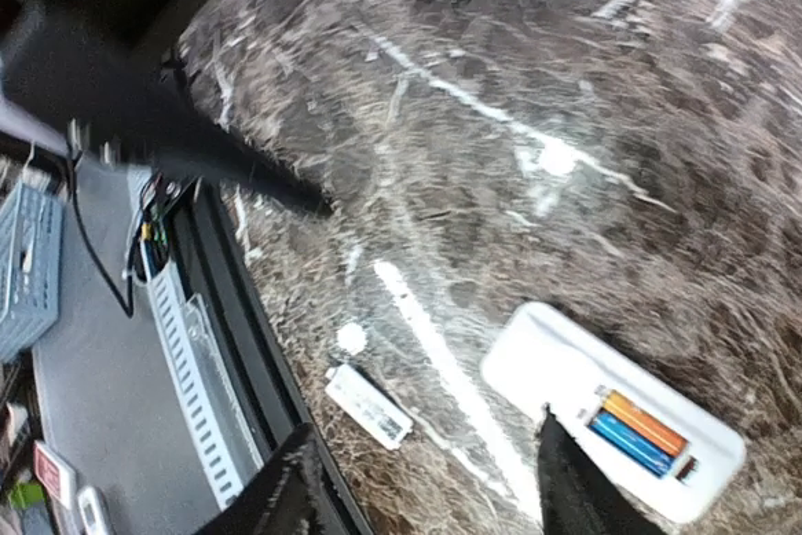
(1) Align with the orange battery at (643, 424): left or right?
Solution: right
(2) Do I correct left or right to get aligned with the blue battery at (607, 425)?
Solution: right
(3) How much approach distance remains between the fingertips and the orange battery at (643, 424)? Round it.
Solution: 2 inches
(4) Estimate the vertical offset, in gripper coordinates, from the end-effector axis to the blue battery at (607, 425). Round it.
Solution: 3 inches down
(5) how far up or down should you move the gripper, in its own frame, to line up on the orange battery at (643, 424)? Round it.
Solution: 3 inches down
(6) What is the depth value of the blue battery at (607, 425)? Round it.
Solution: 7 inches
